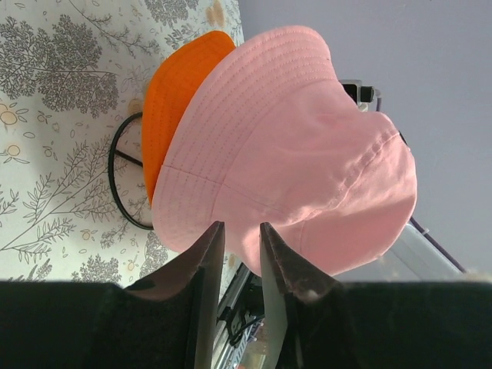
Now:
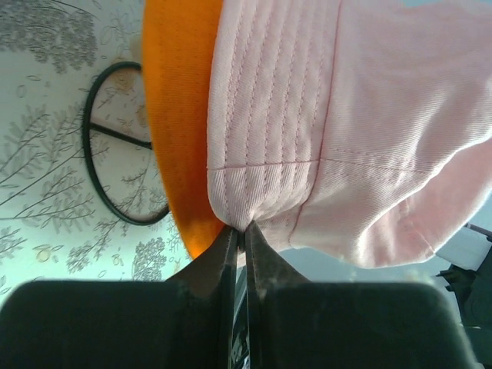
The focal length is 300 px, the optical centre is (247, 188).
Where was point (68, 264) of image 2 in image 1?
[101, 242]
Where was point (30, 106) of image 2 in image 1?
[77, 142]
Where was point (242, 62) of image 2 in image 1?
[194, 124]
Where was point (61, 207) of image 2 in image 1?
[96, 205]
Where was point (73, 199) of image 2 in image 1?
[103, 200]
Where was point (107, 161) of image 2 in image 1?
[126, 173]
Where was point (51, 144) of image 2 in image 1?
[89, 164]
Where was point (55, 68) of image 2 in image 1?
[92, 115]
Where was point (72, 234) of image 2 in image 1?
[103, 223]
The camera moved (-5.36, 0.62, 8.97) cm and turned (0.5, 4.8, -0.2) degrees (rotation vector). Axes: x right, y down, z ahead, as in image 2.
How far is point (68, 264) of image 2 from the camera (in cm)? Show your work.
Match in image 1: (101, 242)
Lens distortion: small
Without the rotation = (101, 242) rotated by (-0.5, -4.8, 0.2) degrees = (68, 247)
Shift in y = 247 - 264 = -17 px
Pixels from centre = 247 - 188 = 59 px
Depth = (focal length * move down - pixels from centre * move ahead) / shift = (300 * 0.62 - 59 * 8.97) / (-17) = (186 - 529.23) / (-17) = -343.23 / (-17) = 20.2 cm
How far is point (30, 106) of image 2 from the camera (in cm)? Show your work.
Match in image 1: (77, 142)
Lens distortion: small
Without the rotation = (77, 142) rotated by (-0.5, -4.8, 0.2) degrees = (42, 142)
Shift in y = 142 - 106 = 36 px
Pixels from centre = 142 - 188 = -46 px
Depth = (focal length * move down - pixels from centre * move ahead) / shift = (300 * 0.62 - (-46) * 8.97) / 36 = (186 - (-412.62)) / 36 = 598.62 / 36 = 16.6 cm
